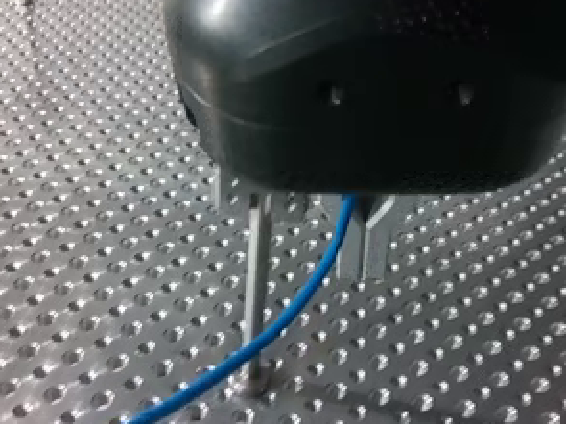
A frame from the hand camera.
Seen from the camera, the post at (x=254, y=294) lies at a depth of 22.6 cm.
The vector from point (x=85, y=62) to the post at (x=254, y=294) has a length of 35.1 cm.
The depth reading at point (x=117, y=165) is 39.0 cm.
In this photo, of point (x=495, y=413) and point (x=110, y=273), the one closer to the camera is point (x=495, y=413).
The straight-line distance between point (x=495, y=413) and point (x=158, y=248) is 19.6 cm.
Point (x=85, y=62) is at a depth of 50.1 cm.
